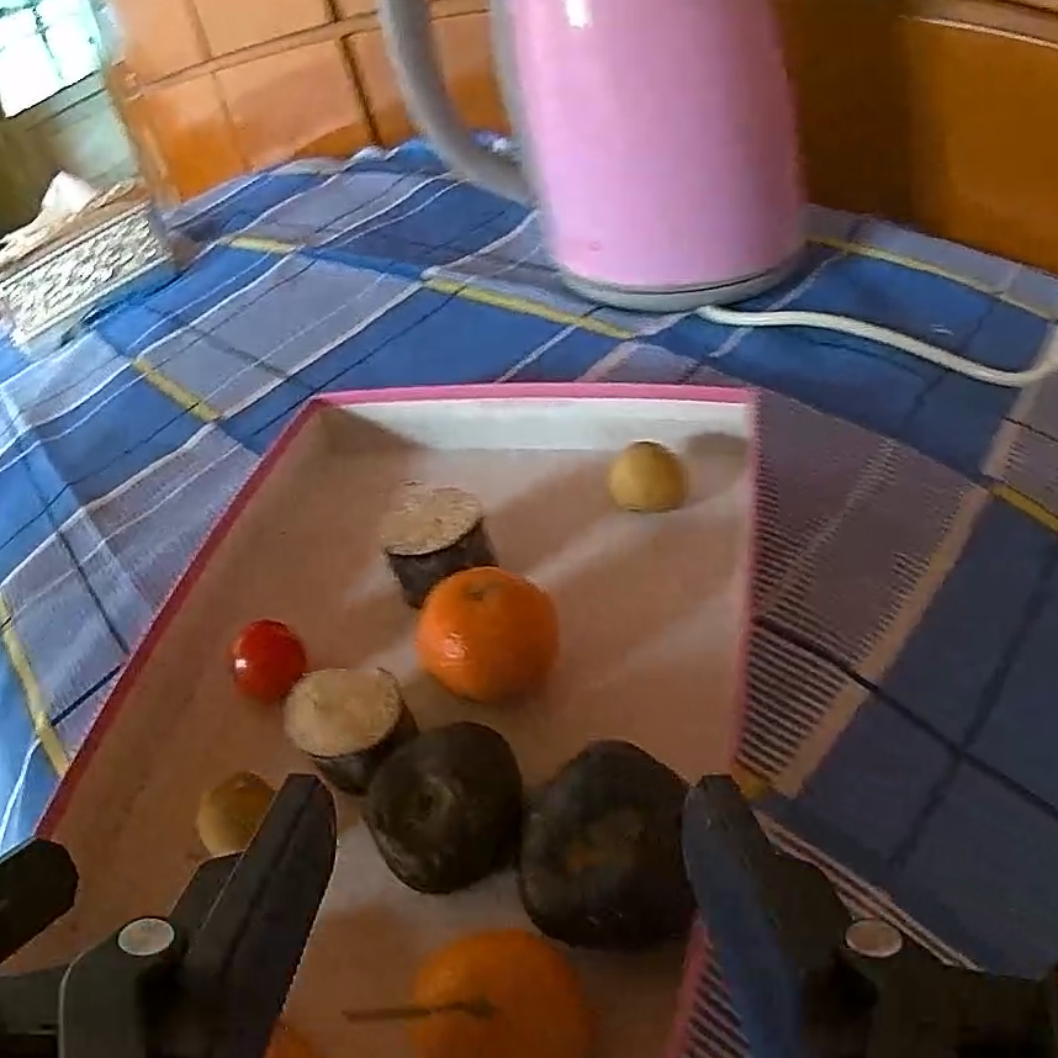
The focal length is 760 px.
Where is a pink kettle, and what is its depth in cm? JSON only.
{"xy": [630, 0], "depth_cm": 24.7}
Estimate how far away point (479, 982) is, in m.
0.14
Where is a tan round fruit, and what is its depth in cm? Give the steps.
Position in the image: (650, 479)
Edges: (609, 476), (686, 476)
Span in pixels = 686 - 609 = 77 px
Actual span: about 2.6 cm
Distance from the camera = focal length * actual span / span in pixels = 760 * 2.6 / 77 = 25.7 cm
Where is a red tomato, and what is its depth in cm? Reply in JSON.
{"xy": [266, 657], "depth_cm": 22.7}
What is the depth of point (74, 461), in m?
0.40
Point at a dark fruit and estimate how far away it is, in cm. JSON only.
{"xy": [602, 879], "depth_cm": 15.3}
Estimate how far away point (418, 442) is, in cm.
30.8
